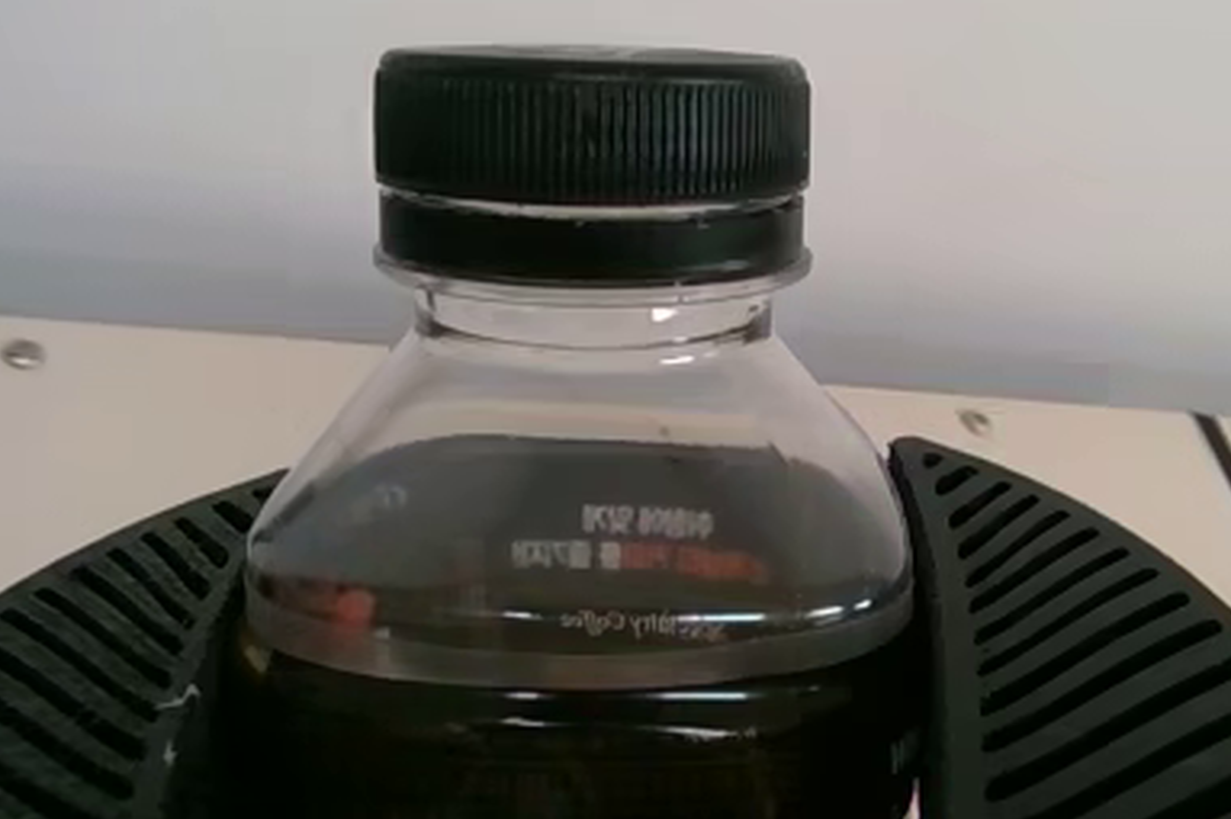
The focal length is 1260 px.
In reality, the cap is 17 mm wide.
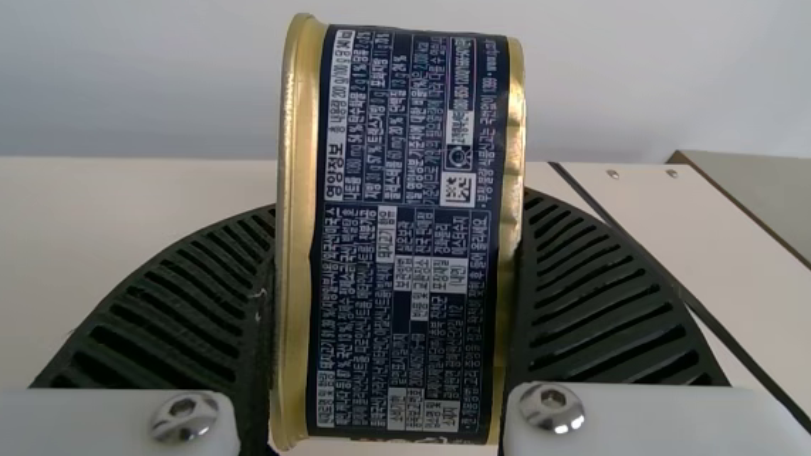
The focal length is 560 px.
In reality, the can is 46 mm wide.
